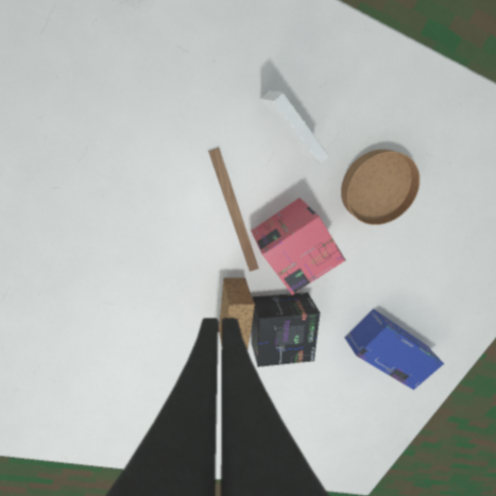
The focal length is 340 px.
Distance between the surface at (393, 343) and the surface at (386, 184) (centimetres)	21 centimetres
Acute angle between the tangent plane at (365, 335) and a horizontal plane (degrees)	90 degrees
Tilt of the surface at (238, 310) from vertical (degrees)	89 degrees
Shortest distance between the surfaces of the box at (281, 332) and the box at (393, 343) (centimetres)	6 centimetres
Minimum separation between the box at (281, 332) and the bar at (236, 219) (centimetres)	4 centimetres
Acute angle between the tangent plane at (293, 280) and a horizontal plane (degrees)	0 degrees
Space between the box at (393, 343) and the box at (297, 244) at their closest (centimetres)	14 centimetres
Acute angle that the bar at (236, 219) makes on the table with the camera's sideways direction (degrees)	74 degrees
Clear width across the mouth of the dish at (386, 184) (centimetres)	8 centimetres
